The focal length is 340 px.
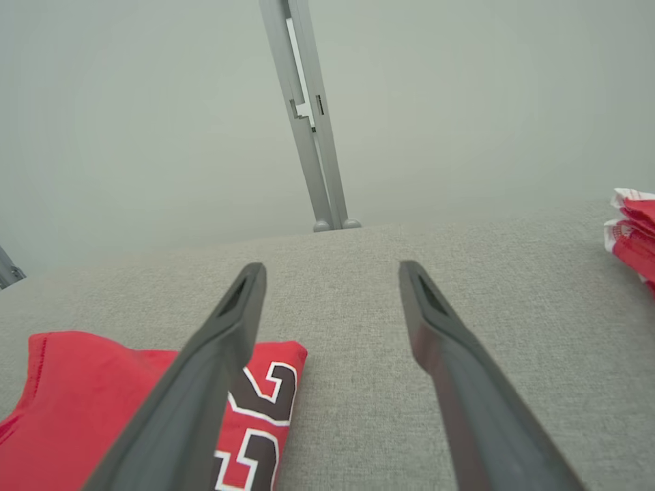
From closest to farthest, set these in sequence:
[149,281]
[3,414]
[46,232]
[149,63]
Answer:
[3,414]
[149,281]
[149,63]
[46,232]

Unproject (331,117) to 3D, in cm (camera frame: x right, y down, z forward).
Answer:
(0.7, -24.5, 64.1)

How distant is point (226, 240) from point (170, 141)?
0.258 meters

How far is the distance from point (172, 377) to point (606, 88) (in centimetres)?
75.5

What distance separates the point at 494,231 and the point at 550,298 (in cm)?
11.8

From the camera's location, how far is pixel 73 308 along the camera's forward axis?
1.288 ft

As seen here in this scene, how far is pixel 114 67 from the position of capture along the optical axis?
2.147 ft

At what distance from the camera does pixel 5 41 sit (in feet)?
2.145

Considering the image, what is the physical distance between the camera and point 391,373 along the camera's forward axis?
8.92 inches

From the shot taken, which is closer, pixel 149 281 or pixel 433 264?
pixel 433 264

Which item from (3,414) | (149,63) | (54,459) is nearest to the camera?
(54,459)

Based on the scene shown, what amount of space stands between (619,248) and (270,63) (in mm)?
592

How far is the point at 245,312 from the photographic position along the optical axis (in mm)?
87

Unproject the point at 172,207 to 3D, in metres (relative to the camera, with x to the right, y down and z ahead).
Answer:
(-0.377, -0.092, 0.806)

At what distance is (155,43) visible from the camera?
2.039 ft

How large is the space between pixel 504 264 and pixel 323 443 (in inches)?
8.53

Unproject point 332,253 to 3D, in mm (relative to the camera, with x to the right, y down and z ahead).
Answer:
(6, 9, 384)

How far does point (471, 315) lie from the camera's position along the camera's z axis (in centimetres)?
25.7

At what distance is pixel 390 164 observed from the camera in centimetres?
67.2

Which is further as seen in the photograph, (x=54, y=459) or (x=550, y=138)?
(x=550, y=138)

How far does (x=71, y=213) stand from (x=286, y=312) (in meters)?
0.862

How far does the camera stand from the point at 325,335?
0.880 ft
